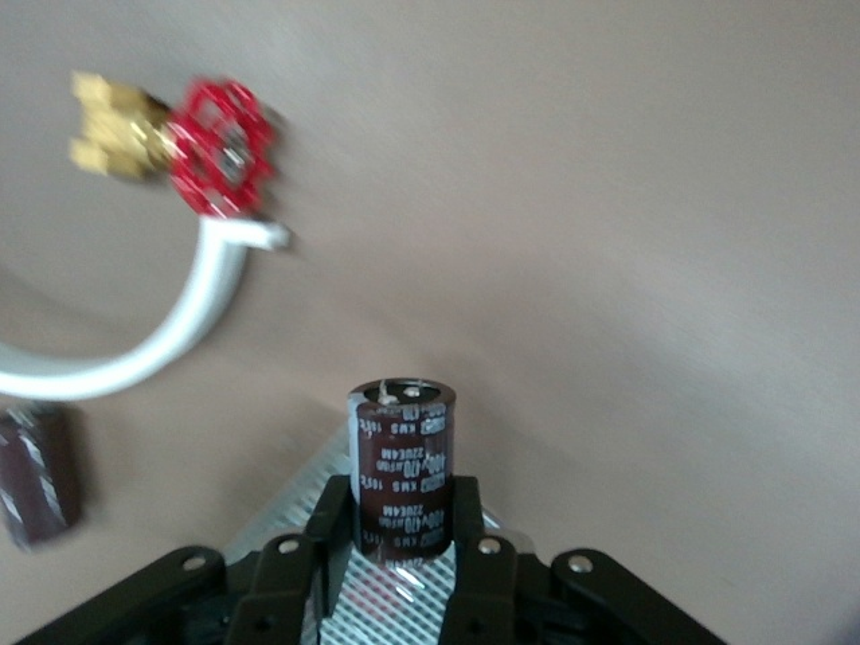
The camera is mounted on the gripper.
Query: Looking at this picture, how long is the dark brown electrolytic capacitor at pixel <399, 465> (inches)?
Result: approximately 1.9 inches
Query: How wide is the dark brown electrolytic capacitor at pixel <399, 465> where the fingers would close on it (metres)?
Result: approximately 0.027 metres
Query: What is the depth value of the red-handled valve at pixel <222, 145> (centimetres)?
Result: approximately 19.2 centimetres
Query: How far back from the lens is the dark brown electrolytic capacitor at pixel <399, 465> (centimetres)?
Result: approximately 13.2 centimetres
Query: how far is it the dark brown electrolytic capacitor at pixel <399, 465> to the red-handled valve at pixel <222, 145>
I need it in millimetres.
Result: approximately 138 millimetres
